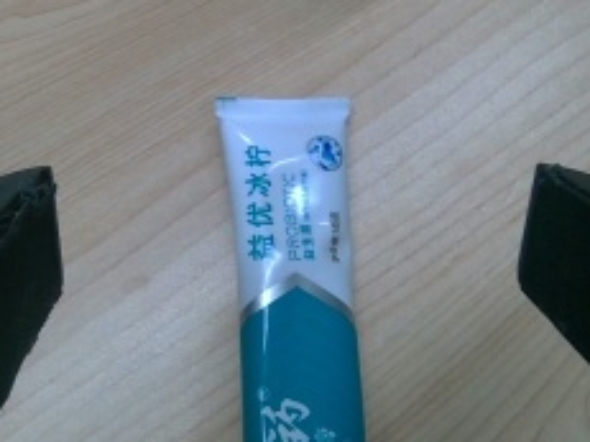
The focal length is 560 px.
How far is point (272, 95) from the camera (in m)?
0.203
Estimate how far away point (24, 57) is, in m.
0.223
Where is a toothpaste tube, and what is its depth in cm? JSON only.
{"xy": [284, 134], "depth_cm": 18.4}
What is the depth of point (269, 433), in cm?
14.6
